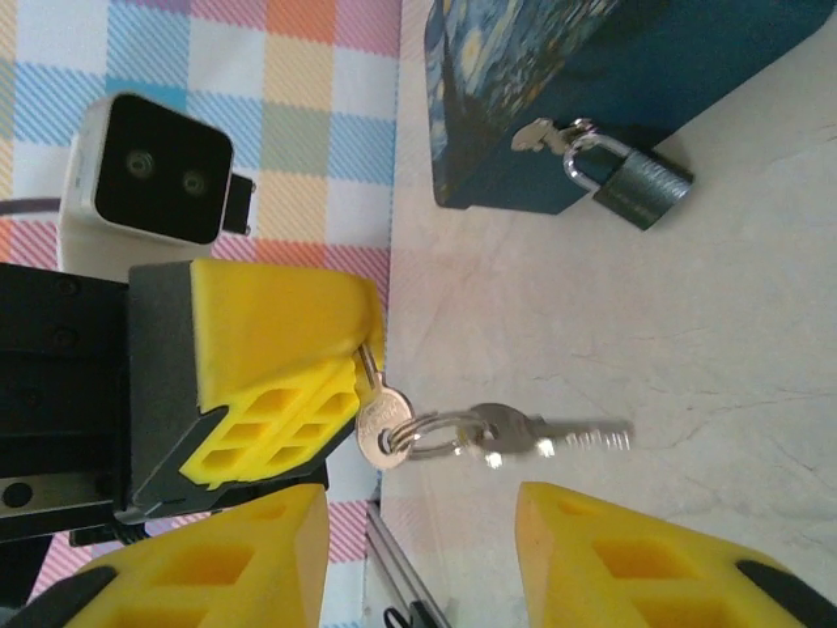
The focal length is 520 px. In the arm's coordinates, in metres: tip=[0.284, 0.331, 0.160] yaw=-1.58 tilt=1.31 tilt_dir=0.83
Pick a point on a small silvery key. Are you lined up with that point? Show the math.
Small silvery key: at (382, 427)
Where the gripper would land if it went straight down: right of the image
Offset right in the image ≈ -0.013 m
Offset up in the image ≈ 0.015 m
Image right, in the arm's axes = (cos(yaw), sin(yaw)) = (cos(-1.58), sin(-1.58)) = (-0.009, -1.000)
Image up, in the arm's axes = (-sin(yaw), cos(yaw)) = (1.000, -0.009)
Move = offset right × image right + offset up × image up = -0.013 × (-0.009, -1.000) + 0.015 × (1.000, -0.009) = (0.015, 0.013) m
Goal = tip + move = (0.284, 0.331) + (0.015, 0.013) = (0.299, 0.344) m
Length of the move = √(0.015² + 0.013²) = 0.01985 m
Lined up (within 0.02 m)? 0.01985 < 0.02, so yes
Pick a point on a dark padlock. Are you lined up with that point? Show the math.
Dark padlock: at (633, 186)
Where the gripper would land if it went straight down: right of the image
Offset right in the image ≈ -0.063 m
Offset up in the image ≈ 0.115 m
Image right, in the arm's axes = (cos(yaw), sin(yaw)) = (cos(-1.58), sin(-1.58)) = (-0.009, -1.000)
Image up, in the arm's axes = (-sin(yaw), cos(yaw)) = (1.000, -0.009)
Move = offset right × image right + offset up × image up = -0.063 × (-0.009, -1.000) + 0.115 × (1.000, -0.009) = (0.116, 0.062) m
Goal = tip + move = (0.284, 0.331) + (0.116, 0.062) = (0.400, 0.393) m
Length of the move = √(0.116² + 0.062²) = 0.132 m
Lined up (within 0.02 m)? 0.132 ≥ 0.02, so no
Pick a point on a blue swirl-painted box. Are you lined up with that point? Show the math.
Blue swirl-painted box: at (576, 72)
Where the gripper would land if it went straight down: right of the image
Offset right in the image ≈ -0.035 m
Offset up in the image ≈ 0.138 m
Image right, in the arm's axes = (cos(yaw), sin(yaw)) = (cos(-1.58), sin(-1.58)) = (-0.009, -1.000)
Image up, in the arm's axes = (-sin(yaw), cos(yaw)) = (1.000, -0.009)
Move = offset right × image right + offset up × image up = -0.035 × (-0.009, -1.000) + 0.138 × (1.000, -0.009) = (0.138, 0.034) m
Goal = tip + move = (0.284, 0.331) + (0.138, 0.034) = (0.422, 0.365) m
Length of the move = √(0.138² + 0.034²) = 0.142 m
Lined up (within 0.02 m)? 0.142 ≥ 0.02, so no
